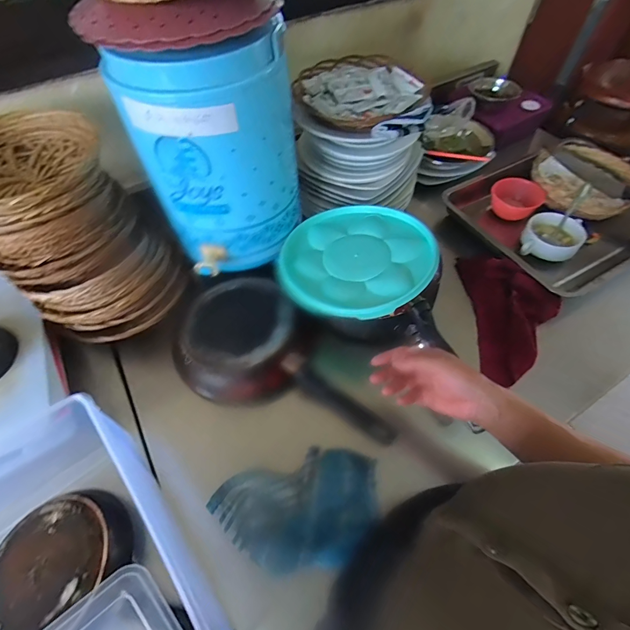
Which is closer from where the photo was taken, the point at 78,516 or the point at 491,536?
the point at 491,536

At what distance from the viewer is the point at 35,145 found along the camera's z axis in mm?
536

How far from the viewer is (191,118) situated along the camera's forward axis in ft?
1.331

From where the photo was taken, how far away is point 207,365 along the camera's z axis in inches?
21.11

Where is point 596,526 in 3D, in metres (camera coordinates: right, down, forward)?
(0.165, 0.124, 0.202)

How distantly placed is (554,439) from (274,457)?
45.5 centimetres

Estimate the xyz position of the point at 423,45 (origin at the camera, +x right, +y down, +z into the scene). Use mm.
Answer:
(297, -739, 945)

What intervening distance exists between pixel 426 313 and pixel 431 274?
0.189 feet

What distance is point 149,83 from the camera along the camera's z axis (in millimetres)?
410

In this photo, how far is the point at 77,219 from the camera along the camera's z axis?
0.469 m

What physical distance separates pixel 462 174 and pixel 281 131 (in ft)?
1.720

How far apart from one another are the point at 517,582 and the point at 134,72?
580 millimetres

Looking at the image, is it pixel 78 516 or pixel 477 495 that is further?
pixel 78 516

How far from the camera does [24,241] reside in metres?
0.442

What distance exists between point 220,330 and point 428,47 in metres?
0.964

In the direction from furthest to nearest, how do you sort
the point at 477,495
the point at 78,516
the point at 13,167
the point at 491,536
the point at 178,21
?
the point at 13,167 > the point at 78,516 > the point at 178,21 > the point at 477,495 > the point at 491,536

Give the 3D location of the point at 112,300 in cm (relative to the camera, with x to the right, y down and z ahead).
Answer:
(-31.5, -2.2, 53.5)

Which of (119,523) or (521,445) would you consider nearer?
(521,445)

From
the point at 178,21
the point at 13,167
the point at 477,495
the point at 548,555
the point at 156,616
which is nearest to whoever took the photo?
the point at 548,555

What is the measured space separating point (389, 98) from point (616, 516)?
2.079 feet

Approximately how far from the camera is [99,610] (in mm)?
379

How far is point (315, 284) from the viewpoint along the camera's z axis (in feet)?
1.739

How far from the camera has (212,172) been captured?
458 mm
